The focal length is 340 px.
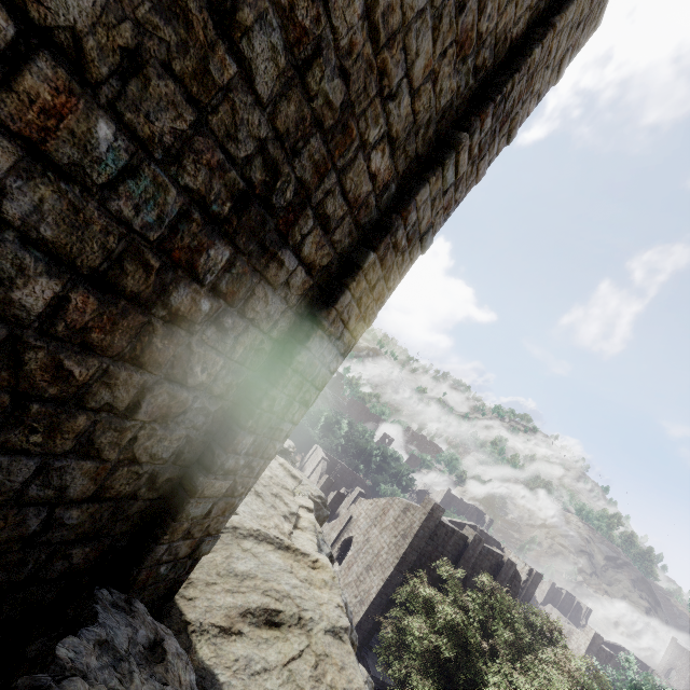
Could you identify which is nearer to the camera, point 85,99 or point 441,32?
point 85,99

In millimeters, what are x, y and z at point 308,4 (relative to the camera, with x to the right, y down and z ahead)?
(-282, -2657, 2695)

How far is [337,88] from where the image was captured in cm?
330

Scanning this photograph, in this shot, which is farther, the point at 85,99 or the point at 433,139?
the point at 433,139

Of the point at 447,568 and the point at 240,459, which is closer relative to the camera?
the point at 240,459

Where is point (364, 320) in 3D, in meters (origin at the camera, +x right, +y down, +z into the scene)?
(0.33, -0.40, 5.62)

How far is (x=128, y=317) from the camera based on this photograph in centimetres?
282

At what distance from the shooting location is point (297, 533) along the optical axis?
10070 mm

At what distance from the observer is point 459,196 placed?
6047mm

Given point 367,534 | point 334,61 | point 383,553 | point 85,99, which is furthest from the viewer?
point 367,534

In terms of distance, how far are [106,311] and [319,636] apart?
657 cm

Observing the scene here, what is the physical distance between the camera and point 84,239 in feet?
7.61

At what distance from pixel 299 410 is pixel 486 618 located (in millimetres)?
21058

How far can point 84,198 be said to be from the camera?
7.24 ft

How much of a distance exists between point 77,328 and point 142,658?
9.42 ft

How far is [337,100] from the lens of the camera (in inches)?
133

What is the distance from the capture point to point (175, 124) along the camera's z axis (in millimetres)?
2393

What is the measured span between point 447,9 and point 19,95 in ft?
14.1

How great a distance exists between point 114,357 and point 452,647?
20.1 m

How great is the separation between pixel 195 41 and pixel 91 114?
840 millimetres

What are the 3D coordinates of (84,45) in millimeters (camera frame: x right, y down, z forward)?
(-1414, -1625, 1874)

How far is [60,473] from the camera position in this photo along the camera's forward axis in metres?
3.03

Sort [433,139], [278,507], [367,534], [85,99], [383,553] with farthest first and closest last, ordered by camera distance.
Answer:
1. [367,534]
2. [383,553]
3. [278,507]
4. [433,139]
5. [85,99]
